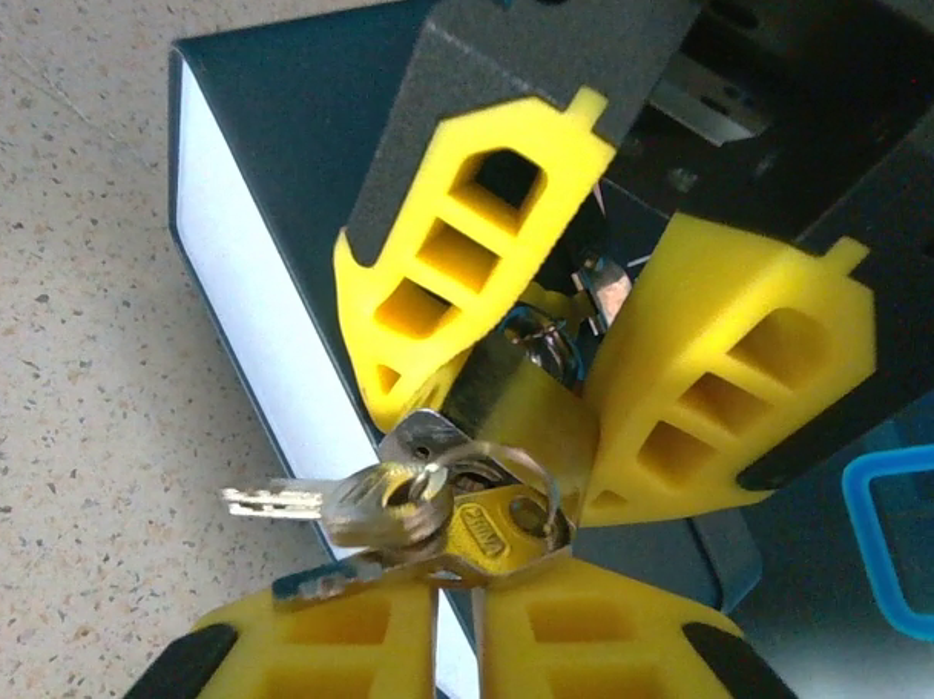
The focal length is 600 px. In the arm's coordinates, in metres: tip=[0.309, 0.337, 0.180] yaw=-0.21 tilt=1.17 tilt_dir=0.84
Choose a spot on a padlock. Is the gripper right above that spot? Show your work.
Padlock: pixel (508, 365)
Going straight down, the gripper lands at: (62, 600)
Error right in the picture ≈ -0.003 m
Error up in the picture ≈ 0.028 m
Picture right, in the arm's axes = (cos(yaw), sin(yaw)) = (cos(-0.21), sin(-0.21)) = (0.978, -0.208)
Picture up, in the arm's axes = (-sin(yaw), cos(yaw)) = (0.208, 0.978)
Move = error right · picture right + error up · picture up = -0.003 · (0.978, -0.208) + 0.028 · (0.208, 0.978) = (0.003, 0.028) m
New position = tip + move = (0.309, 0.337) + (0.003, 0.028) = (0.312, 0.365) m
Length of the move = √(0.003² + 0.028²) = 0.028 m
Lined up (within 0.02 m)? 0.028 ≥ 0.02, so no
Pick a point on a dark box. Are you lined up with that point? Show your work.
Dark box: pixel (259, 193)
Going straight down, the gripper lands at: (62, 600)
Error right in the picture ≈ -0.030 m (measured parallel to the ground, though from here the point appears right of the landing spot)
Error up in the picture ≈ 0.066 m
Picture right, in the arm's axes = (cos(yaw), sin(yaw)) = (cos(-0.21), sin(-0.21)) = (0.978, -0.208)
Picture up, in the arm's axes = (-sin(yaw), cos(yaw)) = (0.208, 0.978)
Move = error right · picture right + error up · picture up = -0.030 · (0.978, -0.208) + 0.066 · (0.208, 0.978) = (-0.016, 0.071) m
New position = tip + move = (0.309, 0.337) + (-0.016, 0.071) = (0.293, 0.408) m
Length of the move = √((-0.016)² + 0.071²) = 0.073 m
Lined up (within 0.02 m)? 0.073 ≥ 0.02, so no
